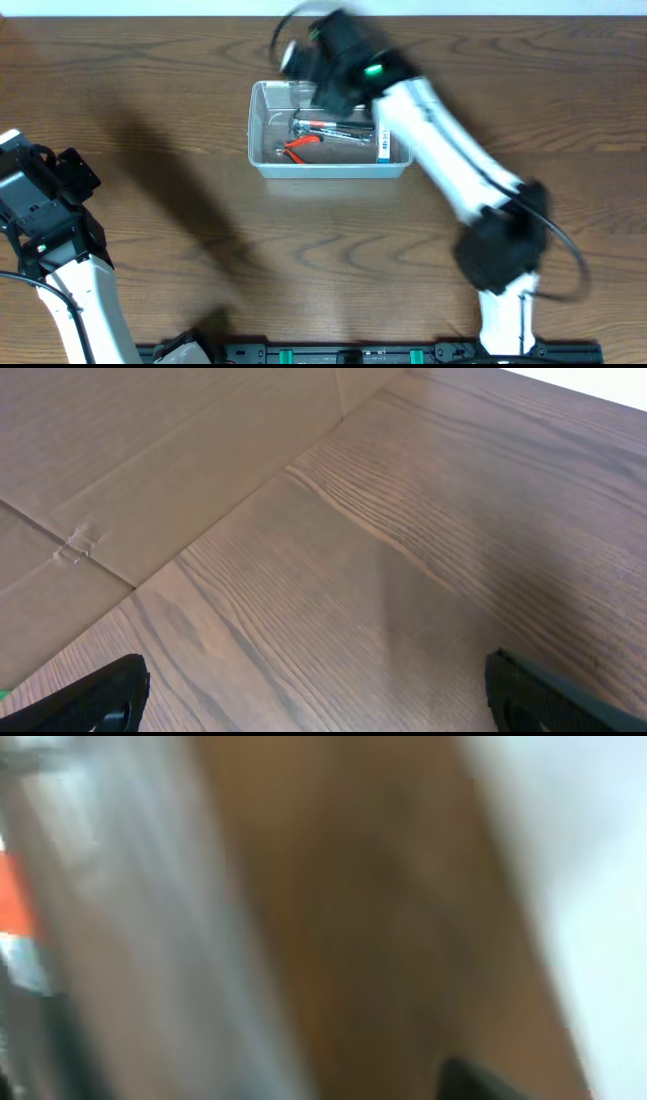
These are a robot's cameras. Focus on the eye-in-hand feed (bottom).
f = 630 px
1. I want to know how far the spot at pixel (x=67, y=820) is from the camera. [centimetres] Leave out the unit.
26.9
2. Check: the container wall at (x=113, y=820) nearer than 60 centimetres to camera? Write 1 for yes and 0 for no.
1
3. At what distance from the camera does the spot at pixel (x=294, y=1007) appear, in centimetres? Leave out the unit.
34.0
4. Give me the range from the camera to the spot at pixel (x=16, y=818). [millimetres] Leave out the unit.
257
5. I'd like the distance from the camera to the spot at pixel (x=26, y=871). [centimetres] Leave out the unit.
26.0
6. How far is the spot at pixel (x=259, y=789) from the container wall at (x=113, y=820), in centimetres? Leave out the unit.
8.0
